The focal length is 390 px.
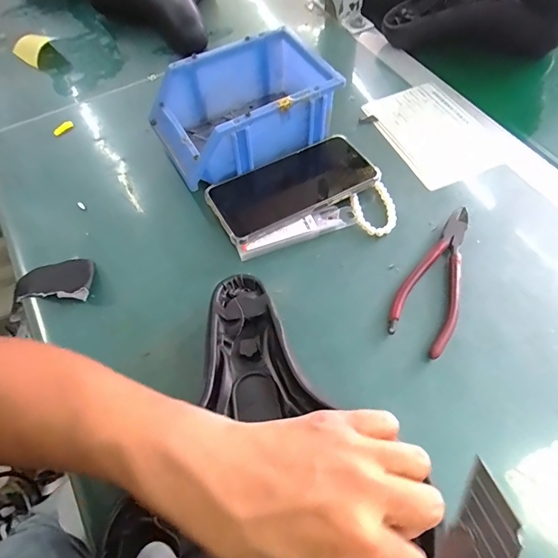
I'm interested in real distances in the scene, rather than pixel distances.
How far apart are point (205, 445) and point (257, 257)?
21.2 cm

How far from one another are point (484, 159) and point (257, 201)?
25.5 cm

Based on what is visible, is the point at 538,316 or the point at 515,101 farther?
the point at 515,101

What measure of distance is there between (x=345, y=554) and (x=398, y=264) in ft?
0.841

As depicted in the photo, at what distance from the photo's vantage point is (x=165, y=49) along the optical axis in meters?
0.559

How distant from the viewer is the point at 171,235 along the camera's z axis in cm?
41.9

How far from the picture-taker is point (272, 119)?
38.0 cm

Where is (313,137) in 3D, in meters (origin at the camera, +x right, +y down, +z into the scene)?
(0.037, -0.152, 0.423)

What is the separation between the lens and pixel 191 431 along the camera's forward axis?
0.192 meters

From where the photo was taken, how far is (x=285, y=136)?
1.337 ft

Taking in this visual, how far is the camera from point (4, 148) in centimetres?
46.3

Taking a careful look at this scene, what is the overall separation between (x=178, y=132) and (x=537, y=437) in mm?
414

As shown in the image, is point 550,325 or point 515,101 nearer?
point 550,325

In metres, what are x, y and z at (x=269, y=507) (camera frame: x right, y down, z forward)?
(-0.004, 0.095, 0.164)

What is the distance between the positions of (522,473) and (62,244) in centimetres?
43.5

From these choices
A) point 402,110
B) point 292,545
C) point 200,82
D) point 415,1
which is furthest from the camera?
point 415,1

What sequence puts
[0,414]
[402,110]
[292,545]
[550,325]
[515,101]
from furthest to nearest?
[515,101] > [402,110] > [550,325] > [0,414] > [292,545]

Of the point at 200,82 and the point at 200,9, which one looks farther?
the point at 200,9

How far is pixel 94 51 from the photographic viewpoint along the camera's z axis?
0.580 metres

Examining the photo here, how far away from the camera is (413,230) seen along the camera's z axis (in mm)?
388

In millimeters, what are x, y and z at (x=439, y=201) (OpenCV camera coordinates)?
(166, -81, 406)

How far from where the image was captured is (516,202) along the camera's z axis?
40.2 centimetres

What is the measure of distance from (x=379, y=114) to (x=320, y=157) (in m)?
0.101
